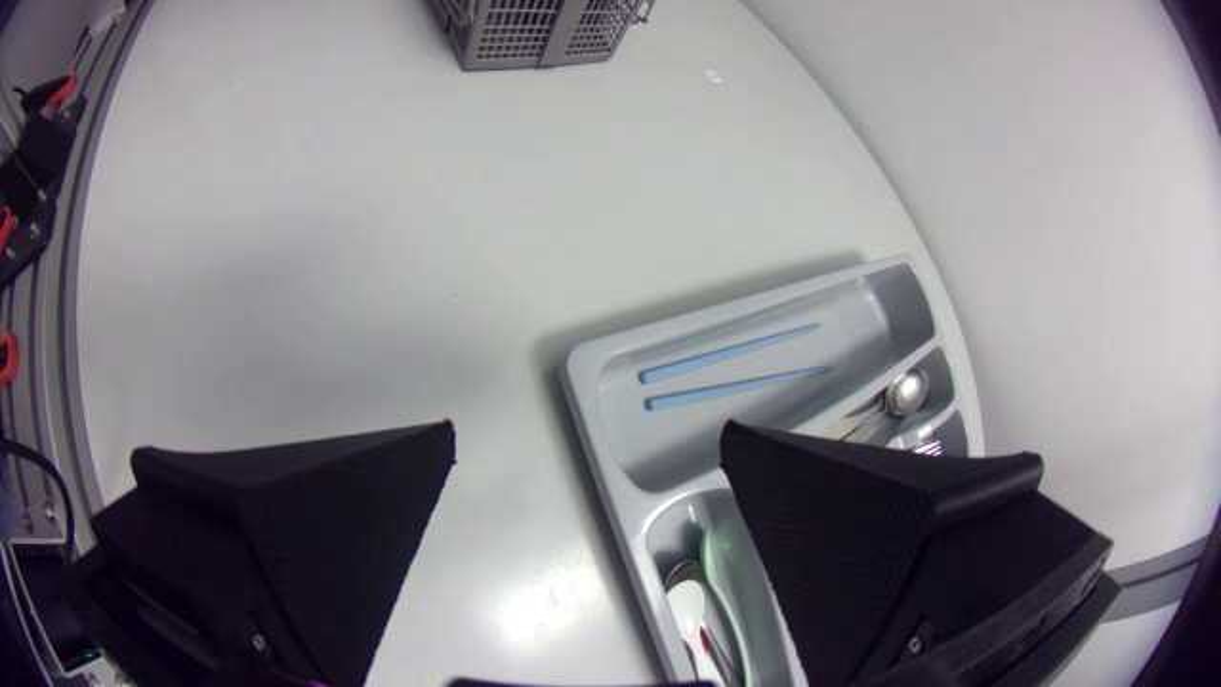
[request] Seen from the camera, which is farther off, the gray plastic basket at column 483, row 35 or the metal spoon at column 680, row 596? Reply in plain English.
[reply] When the gray plastic basket at column 483, row 35 and the metal spoon at column 680, row 596 are compared by camera distance, the farther is the gray plastic basket.
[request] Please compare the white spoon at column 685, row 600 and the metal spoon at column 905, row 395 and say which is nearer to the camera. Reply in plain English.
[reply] Of the white spoon at column 685, row 600 and the metal spoon at column 905, row 395, the one in front from the camera's view is the white spoon.
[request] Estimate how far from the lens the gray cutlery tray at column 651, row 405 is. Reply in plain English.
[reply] The depth at the gray cutlery tray at column 651, row 405 is 24.7 centimeters.
